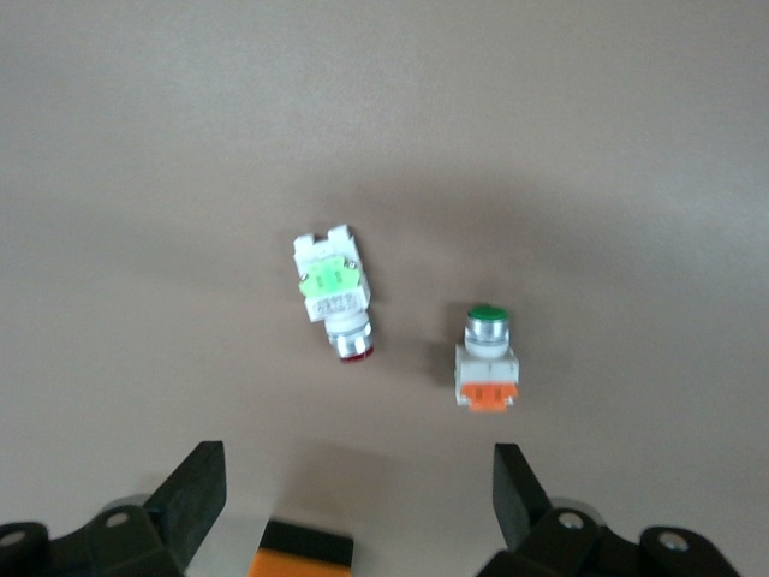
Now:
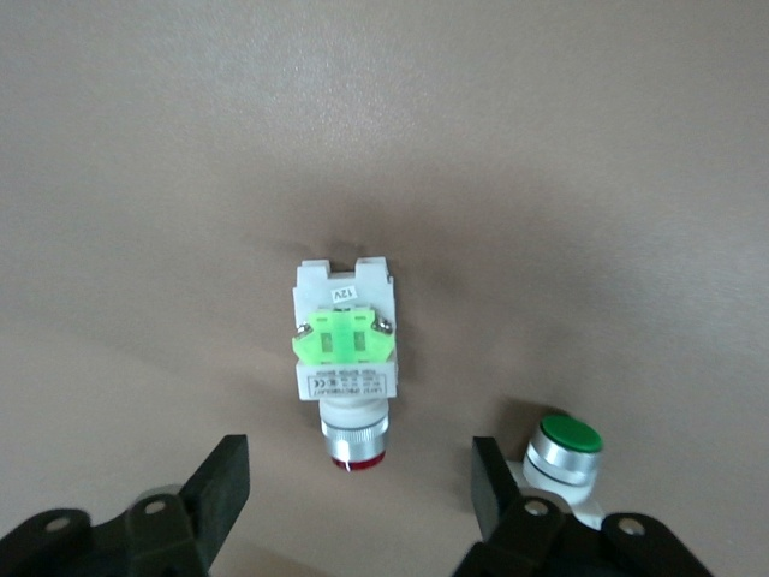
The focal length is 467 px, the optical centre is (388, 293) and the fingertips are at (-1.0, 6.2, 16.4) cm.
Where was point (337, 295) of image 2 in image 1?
[320, 253]
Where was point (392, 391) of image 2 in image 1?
[365, 303]
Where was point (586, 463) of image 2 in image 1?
[500, 327]
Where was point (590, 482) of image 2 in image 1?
[506, 340]
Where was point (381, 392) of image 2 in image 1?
[358, 306]
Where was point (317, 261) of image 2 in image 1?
[305, 235]
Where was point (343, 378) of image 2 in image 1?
[333, 302]
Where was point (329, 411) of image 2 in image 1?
[331, 325]
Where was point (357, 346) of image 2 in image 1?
[338, 280]
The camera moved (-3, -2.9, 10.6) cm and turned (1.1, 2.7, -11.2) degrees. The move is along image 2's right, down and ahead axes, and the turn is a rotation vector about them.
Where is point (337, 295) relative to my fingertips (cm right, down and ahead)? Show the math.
Same point in image 1: (320, 253)
Lens distortion: small
Without the rotation = (320, 253) rotated by (-1.1, -2.7, 11.2) degrees = (306, 247)
Parallax in y = 247 - 295 = -48 px
Pixels from centre = 247 - 293 = -46 px
Depth = (focal length * move down - pixels from centre * move ahead) / parallax = (467 * (-2.9) - (-46) * 10.6) / (-48) = (-1354.3 - (-487.6)) / (-48) = -866.7 / (-48) = 18.1 cm
Right of the camera = (x - centre x) * depth / focal length = (337 - 388) * 18.1 / 467 = -2.0 cm
Down from the camera = (y - centre y) * depth / focal length = (295 - 293) * 18.1 / 467 = 0.1 cm
From the fingertips = (right, down, depth) - fingertips = (-2.0, 0.1, 18.1) - (-1.0, 6.2, 16.4) = (-1.0, -6.1, 1.7) cm
Between the fingers? no
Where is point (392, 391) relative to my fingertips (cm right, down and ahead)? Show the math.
Same point in image 1: (365, 303)
Lens distortion: small
Without the rotation = (365, 303) rotated by (-1.1, -2.7, 11.2) degrees = (341, 305)
Parallax in y = 305 - 391 = -86 px
Pixels from centre = 305 - 293 = 12 px
Depth = (focal length * move down - pixels from centre * move ahead) / parallax = (467 * (-2.9) - 12 * 10.6) / (-86) = (-1354.3 - 127.2) / (-86) = -1481.5 / (-86) = 17.2 cm
Right of the camera = (x - centre x) * depth / focal length = (392 - 388) * 17.2 / 467 = 0.1 cm
Down from the camera = (y - centre y) * depth / focal length = (391 - 293) * 17.2 / 467 = 3.6 cm
From the fingertips = (right, down, depth) - fingertips = (0.1, 3.6, 17.2) - (-1.0, 6.2, 16.4) = (1.1, -2.6, 0.8) cm
Between the fingers? no
